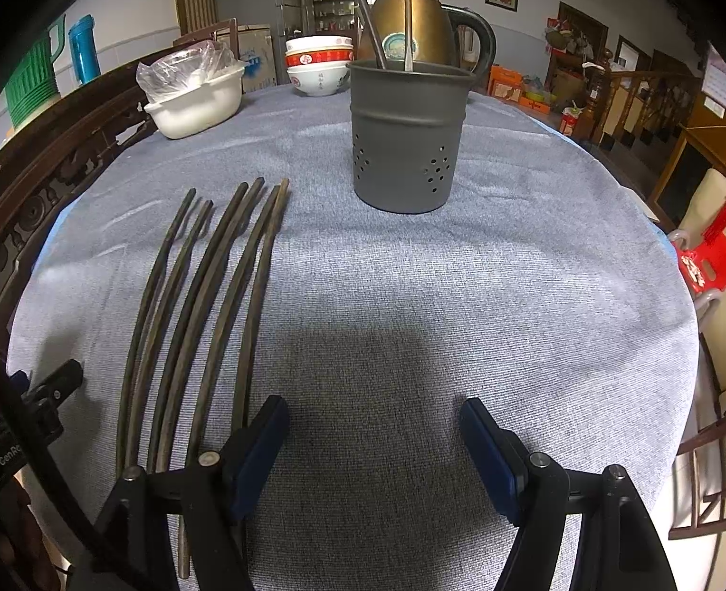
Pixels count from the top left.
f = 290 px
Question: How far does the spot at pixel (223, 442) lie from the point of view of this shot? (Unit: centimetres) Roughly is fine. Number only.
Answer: 11

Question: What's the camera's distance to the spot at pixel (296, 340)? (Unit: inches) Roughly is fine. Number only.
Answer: 6

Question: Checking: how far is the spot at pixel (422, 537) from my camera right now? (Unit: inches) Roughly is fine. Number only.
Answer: 3

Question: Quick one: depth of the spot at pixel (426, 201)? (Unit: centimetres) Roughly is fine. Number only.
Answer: 19

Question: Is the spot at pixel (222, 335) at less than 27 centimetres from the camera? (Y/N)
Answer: Y.

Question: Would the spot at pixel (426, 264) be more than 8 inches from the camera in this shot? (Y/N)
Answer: N.

